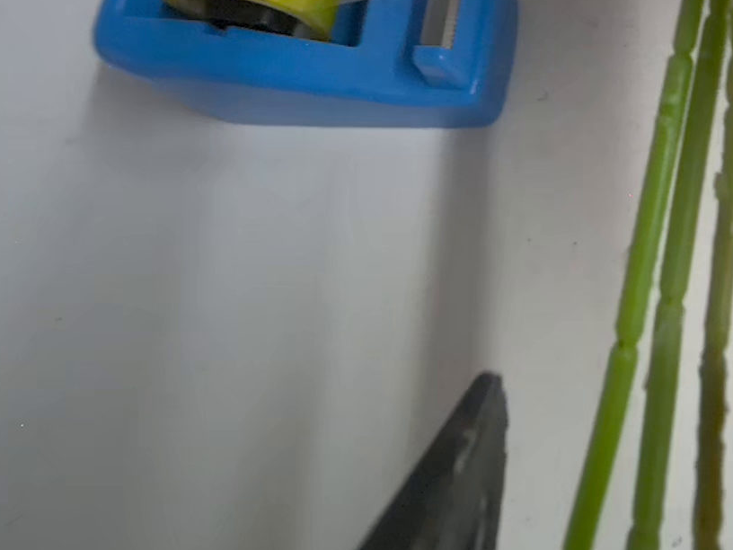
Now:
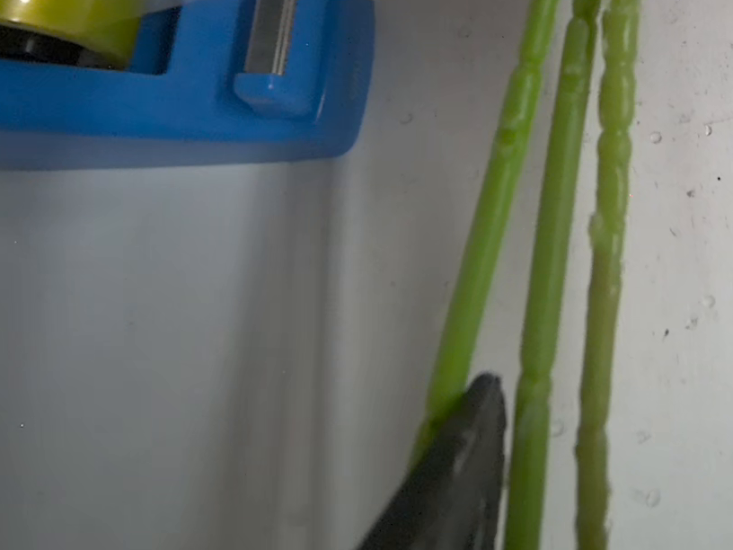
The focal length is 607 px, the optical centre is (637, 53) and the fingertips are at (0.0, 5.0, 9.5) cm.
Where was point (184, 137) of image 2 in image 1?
[371, 100]
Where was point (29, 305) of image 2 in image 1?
[252, 233]
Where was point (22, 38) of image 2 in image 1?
[261, 11]
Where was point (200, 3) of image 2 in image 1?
out of view
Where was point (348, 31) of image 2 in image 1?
[497, 16]
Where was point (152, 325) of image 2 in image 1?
[341, 258]
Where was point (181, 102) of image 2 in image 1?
[368, 69]
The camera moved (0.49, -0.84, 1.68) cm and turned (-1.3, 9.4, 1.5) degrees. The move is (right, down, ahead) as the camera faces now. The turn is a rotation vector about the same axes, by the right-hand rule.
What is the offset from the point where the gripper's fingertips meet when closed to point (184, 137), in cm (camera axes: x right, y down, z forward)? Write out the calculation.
In image 1: (371, 100)
Lens distortion: small
With the camera's turn undone = (371, 100) rotated by (1.3, -9.4, -1.5) degrees = (244, 99)
Disparity in x = 244 − 184 = 60 px
Pixels from centre = 244 − 637 = -393 px
Depth = (focal length × move right − pixels from centre × move ahead) / disparity = (607 × 0.49 − (-393) × 1.68) / 60 = (297.43 − (-660.24)) / 60 = 957.67 / 60 = 16.0 cm
Right of the camera = (x − centre x) × depth / focal length = (184 − 637) × 16.0 / 607 = -11.9 cm
Down from the camera = (y − centre y) × depth / focal length = (137 − 53) × 16.0 / 607 = 2.2 cm
Offset = (right, down, depth) − fingertips = (-11.9, 2.2, 16.0) − (0.0, 5.0, 9.5) = (-11.9, -2.8, 6.5) cm
Between the fingers? no
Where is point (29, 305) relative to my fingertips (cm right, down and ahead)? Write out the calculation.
In image 1: (252, 233)
Lens distortion: small
With the camera's turn undone = (252, 233) rotated by (1.3, -9.4, -1.5) degrees = (104, 253)
Disparity in x = 104 − 29 = 75 px
Pixels from centre = 104 − 637 = -533 px
Depth = (focal length × move right − pixels from centre × move ahead) / disparity = (607 × 0.49 − (-533) × 1.68) / 75 = (297.43 − (-895.44)) / 75 = 1192.87 / 75 = 15.9 cm
Right of the camera ≈ -16.0 cm
Down from the camera ≈ 6.2 cm
Offset = (right, down, depth) − fingertips = (-16.0, 6.2, 15.9) − (0.0, 5.0, 9.5) = (-16.0, 1.2, 6.4) cm
Between the fingers? no
